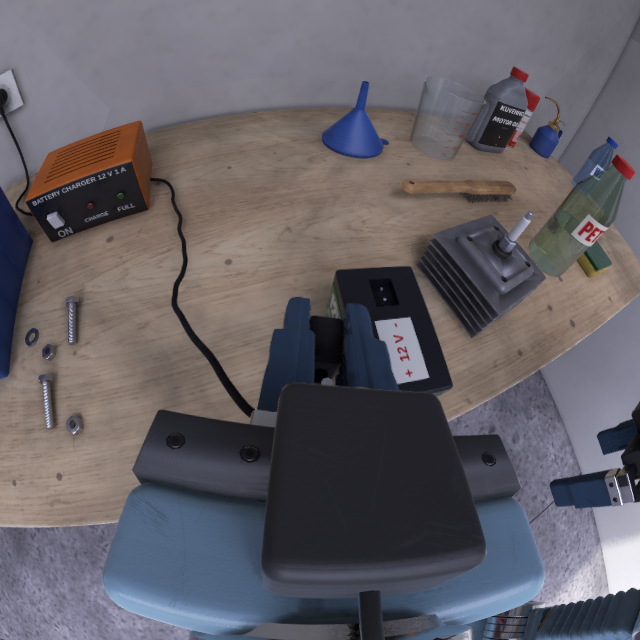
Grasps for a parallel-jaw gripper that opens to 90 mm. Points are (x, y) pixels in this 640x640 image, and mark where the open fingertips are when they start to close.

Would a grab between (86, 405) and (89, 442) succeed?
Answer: No

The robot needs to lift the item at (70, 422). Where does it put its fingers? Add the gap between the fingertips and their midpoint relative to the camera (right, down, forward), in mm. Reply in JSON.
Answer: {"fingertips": [[72, 445], [80, 407]], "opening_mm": 40, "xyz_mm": [-242, 106, 230]}

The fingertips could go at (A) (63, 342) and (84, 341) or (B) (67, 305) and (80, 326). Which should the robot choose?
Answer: A

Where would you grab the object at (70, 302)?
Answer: [[60, 322], [87, 308]]

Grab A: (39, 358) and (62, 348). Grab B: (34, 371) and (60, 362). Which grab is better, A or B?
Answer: A

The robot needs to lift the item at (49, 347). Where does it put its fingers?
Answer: [[43, 368], [59, 338]]

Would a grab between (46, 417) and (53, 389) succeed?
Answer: No

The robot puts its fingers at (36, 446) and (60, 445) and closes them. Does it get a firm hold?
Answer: No

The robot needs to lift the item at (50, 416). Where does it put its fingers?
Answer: [[40, 404], [60, 401]]

